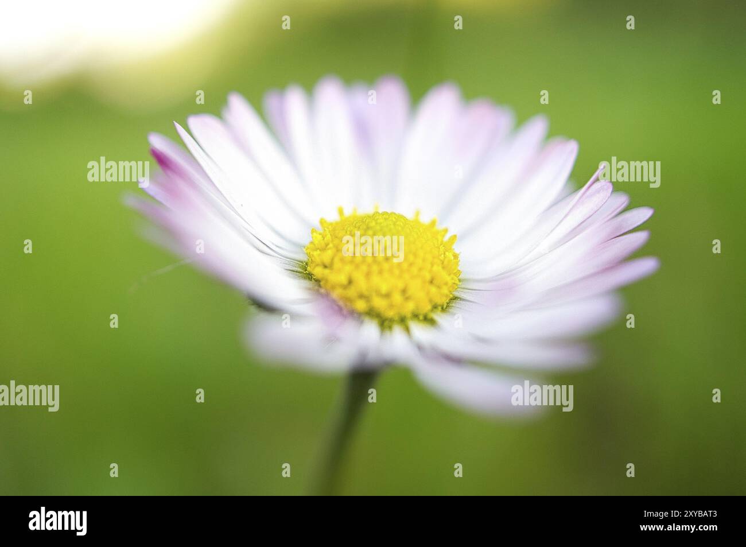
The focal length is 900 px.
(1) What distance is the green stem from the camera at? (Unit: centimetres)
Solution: 4.0
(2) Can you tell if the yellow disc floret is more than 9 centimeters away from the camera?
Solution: nope
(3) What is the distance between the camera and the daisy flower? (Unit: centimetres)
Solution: 4.4
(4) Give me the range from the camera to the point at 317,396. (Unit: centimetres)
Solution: 5.0
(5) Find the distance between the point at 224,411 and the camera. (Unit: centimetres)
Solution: 5.0
